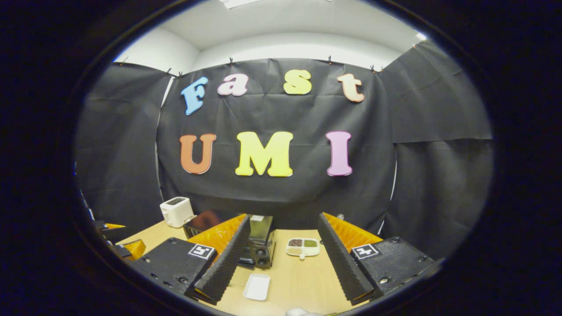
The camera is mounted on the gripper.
Of point (214, 234) and point (275, 134), the lower depth value goes to point (214, 234).
Point (211, 97) sits 782 mm from the camera.
In camera coordinates, point (373, 73) has a depth of 751 mm.
The distance from the camera to point (256, 86) comes out to 799 mm.
The range from the camera to point (295, 191) is 752 mm.
From the viewpoint of this photo, point (342, 158) is 737 mm away.
Measured in 3D, the distance from point (342, 158) to point (295, 191) is 331 mm.
